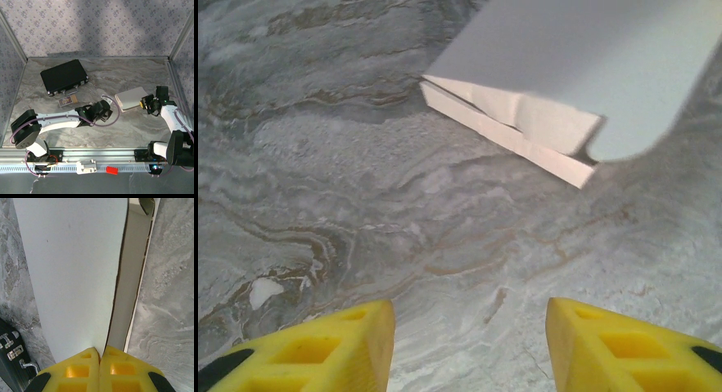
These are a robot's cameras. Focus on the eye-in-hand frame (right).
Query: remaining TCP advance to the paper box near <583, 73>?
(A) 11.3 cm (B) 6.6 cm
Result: A
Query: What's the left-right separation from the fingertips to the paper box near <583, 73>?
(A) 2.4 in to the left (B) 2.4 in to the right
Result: B
